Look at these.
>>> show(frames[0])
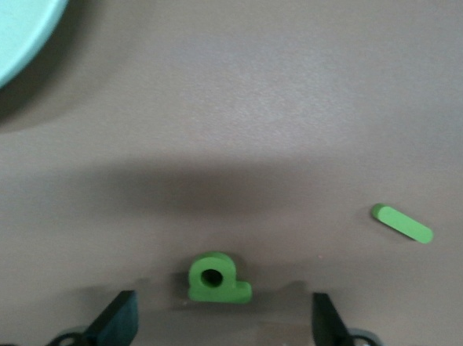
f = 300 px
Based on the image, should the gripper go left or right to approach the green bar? right
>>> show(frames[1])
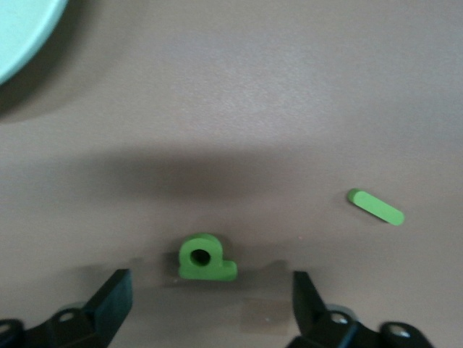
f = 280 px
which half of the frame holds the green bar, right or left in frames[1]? right
